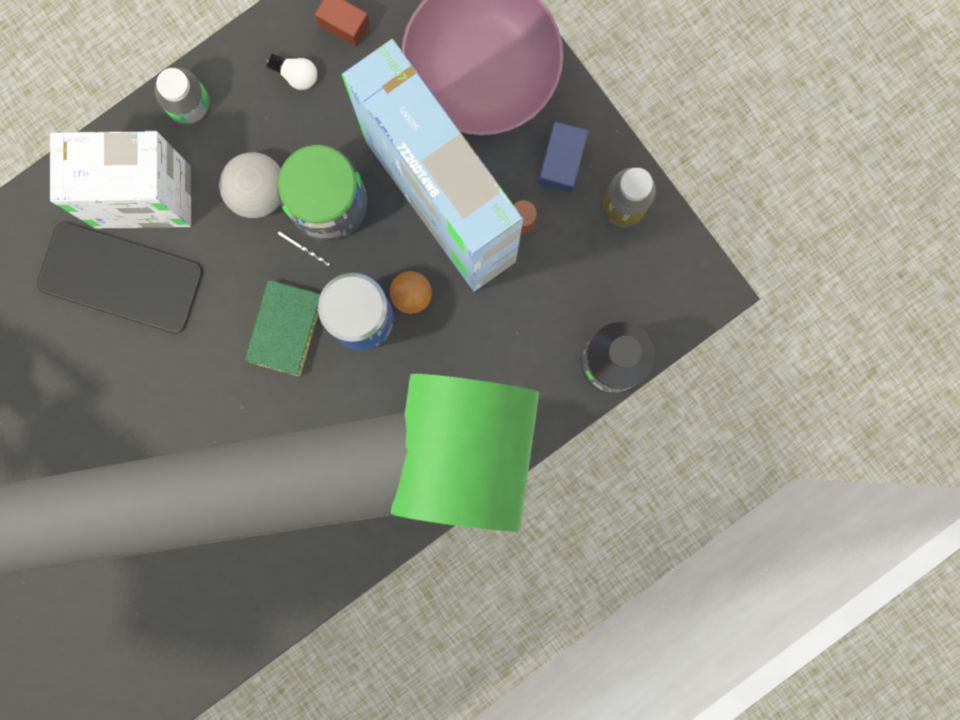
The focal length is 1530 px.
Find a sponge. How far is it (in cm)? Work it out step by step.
Pixel: (283, 328)
Edges: (272, 368), (295, 287)
Apparent size = √((295 - 272)² + (368 - 287)²) = 84 px
Actual size ≈ 8.6 cm
Distance = focal length × actual size / apparent size = 1530 × 8.6 / 84 = 156.6 cm
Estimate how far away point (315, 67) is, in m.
1.592
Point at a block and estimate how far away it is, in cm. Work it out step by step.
Pixel: (563, 157)
Edges: (555, 188), (571, 126)
Apparent size = √((571 - 555)² + (188 - 126)²) = 64 px
Actual size ≈ 6.6 cm
Distance = focal length × actual size / apparent size = 1530 × 6.6 / 64 = 157.8 cm
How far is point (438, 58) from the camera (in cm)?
160.5
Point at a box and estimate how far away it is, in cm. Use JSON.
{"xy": [120, 179], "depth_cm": 143.0}
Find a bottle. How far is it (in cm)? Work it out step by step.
Pixel: (629, 197)
Edges: (609, 187), (648, 206)
Apparent size = √((648 - 609)² + (206 - 187)²) = 43 px
Actual size ≈ 4.3 cm
Distance = focal length × actual size / apparent size = 1530 × 4.3 / 43 = 153.0 cm
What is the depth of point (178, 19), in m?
2.227
